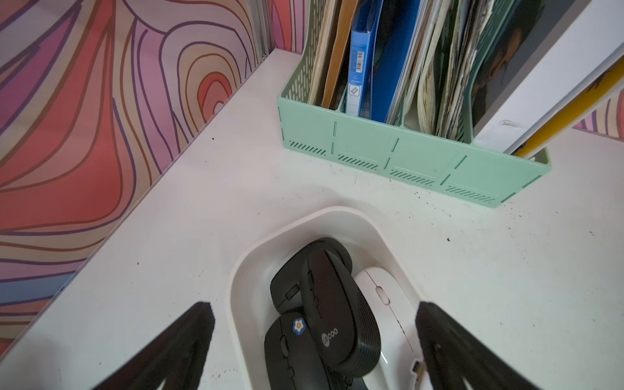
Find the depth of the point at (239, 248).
278 millimetres
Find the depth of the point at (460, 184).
292 millimetres
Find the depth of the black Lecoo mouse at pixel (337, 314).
178 millimetres
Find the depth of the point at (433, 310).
84 millimetres
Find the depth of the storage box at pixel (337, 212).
242 millimetres
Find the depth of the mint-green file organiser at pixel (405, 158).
290 millimetres
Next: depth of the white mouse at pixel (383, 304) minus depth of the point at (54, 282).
-91 millimetres
